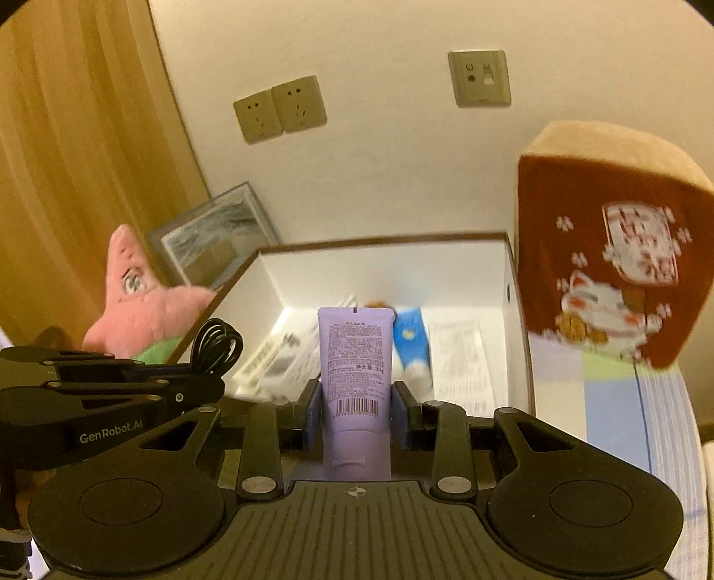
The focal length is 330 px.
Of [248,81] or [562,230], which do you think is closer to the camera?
[562,230]

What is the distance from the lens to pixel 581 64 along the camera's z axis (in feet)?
0.985

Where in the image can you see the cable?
(219,346)

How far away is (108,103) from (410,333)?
2.050ft

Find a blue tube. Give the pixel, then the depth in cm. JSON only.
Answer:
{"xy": [413, 344], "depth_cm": 39.7}

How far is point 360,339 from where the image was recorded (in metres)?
0.144

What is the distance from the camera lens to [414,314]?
0.446m

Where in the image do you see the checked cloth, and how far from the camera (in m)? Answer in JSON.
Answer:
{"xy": [625, 411], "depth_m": 0.258}

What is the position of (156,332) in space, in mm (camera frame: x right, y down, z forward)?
(-272, 32, 398)

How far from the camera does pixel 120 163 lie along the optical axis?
42.6 cm

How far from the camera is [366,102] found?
45.5 centimetres

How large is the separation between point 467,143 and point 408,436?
490mm

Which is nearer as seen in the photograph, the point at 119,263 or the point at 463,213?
the point at 119,263

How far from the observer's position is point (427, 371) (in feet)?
1.138

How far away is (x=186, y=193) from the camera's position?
1.915 ft

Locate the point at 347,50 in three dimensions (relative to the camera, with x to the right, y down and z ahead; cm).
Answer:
(-1.2, -39.9, 40.2)

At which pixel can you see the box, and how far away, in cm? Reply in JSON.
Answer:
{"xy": [388, 259], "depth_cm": 41.8}

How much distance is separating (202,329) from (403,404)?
0.151m

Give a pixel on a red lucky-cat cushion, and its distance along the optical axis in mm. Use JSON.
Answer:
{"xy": [607, 268], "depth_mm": 263}

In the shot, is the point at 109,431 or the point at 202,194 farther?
the point at 202,194

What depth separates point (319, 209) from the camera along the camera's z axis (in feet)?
1.997

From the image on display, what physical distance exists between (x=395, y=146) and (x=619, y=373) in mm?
462

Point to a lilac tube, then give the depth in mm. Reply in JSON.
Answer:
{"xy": [355, 357], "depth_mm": 139}
